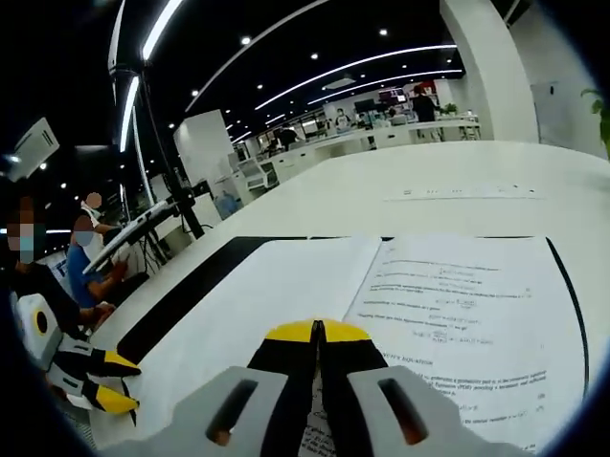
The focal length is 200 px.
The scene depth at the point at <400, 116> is 3.08 meters.
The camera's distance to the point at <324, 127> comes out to 5.21 meters.
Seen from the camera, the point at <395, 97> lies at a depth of 3.70 meters.
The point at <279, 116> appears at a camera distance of 5.38 meters.
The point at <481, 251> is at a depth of 0.12 meters.
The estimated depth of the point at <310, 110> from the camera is 5.34 meters.
